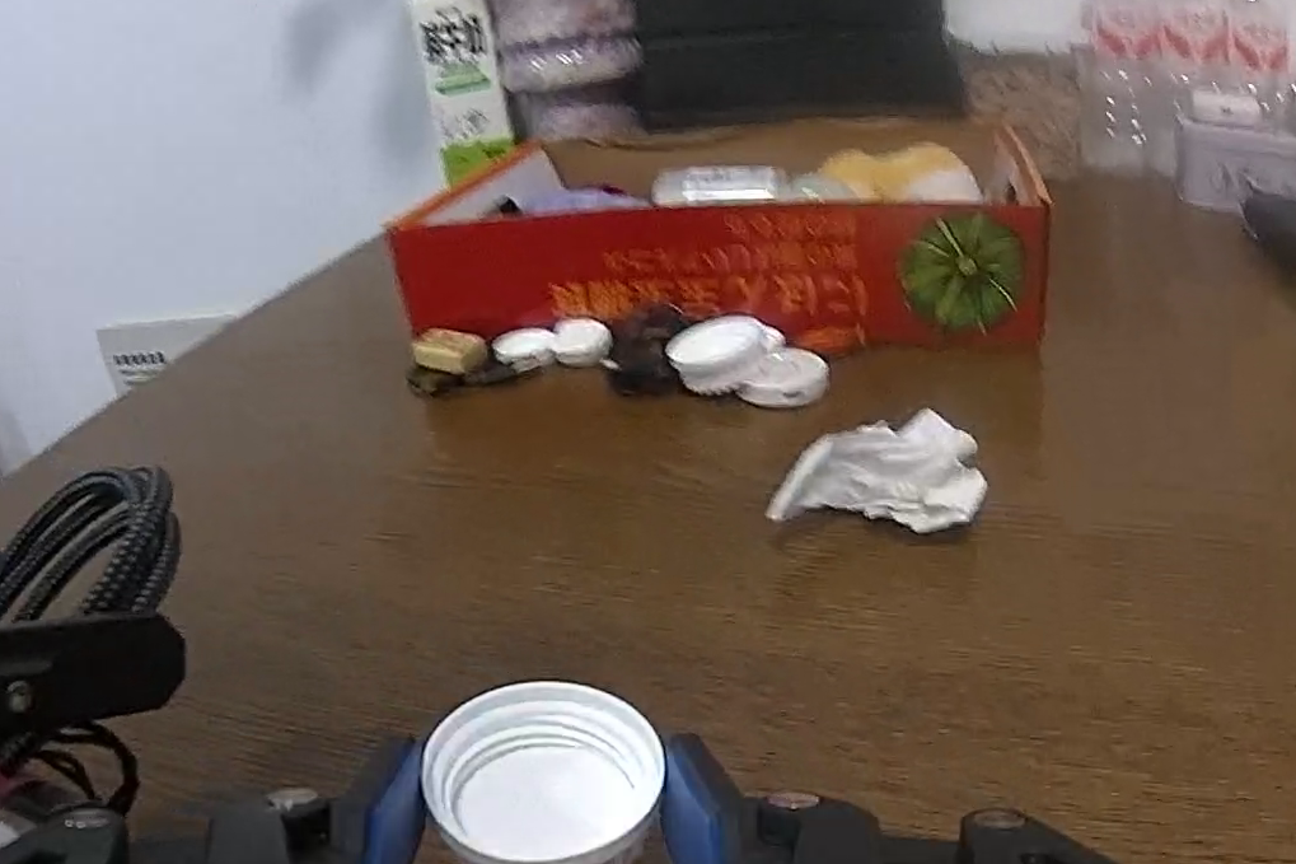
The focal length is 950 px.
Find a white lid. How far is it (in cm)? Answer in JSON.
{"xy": [542, 793], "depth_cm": 13.8}
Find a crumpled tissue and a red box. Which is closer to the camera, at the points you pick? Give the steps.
Crumpled tissue: at (884, 473), depth ~ 29.0 cm
Red box: at (720, 276), depth ~ 42.7 cm
Compare the depths: 29.0 < 42.7
Closer: crumpled tissue
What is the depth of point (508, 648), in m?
0.28
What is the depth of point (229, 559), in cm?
36.1
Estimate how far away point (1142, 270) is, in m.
0.46
